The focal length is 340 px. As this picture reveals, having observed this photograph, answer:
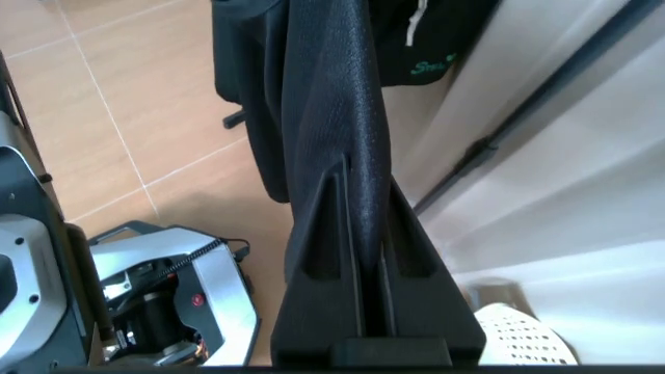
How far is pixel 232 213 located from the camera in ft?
3.943

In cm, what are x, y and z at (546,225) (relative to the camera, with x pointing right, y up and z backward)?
(50.6, -9.0, -76.9)

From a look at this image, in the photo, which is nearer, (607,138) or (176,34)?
(607,138)

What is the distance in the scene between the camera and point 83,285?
0.368 meters

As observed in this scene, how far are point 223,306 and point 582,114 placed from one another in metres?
0.887

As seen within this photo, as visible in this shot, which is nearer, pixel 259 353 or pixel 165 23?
pixel 259 353

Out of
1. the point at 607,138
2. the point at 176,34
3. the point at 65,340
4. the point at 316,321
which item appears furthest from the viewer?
the point at 176,34

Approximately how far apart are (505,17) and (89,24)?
1657 millimetres

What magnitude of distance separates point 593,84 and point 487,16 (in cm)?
20.2

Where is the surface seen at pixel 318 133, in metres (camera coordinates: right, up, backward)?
(-0.004, 0.022, -0.134)

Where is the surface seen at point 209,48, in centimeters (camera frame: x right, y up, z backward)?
(-52.5, 61.1, -145.5)

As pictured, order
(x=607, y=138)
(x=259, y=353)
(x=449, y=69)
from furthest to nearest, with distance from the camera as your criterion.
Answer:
(x=259, y=353), (x=449, y=69), (x=607, y=138)

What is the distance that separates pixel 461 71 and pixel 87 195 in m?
1.252

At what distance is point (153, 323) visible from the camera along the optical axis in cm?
86.6

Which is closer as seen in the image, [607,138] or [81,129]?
[607,138]

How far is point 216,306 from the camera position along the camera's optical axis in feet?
2.851

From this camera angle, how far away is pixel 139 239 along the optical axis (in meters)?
0.910

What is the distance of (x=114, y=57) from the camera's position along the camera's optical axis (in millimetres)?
1382

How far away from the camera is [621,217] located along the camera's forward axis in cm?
60.6

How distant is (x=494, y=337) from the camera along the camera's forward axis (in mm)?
1052

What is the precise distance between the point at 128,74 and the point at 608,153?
1577 mm

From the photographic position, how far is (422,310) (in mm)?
80

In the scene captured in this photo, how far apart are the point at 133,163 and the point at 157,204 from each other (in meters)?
0.189
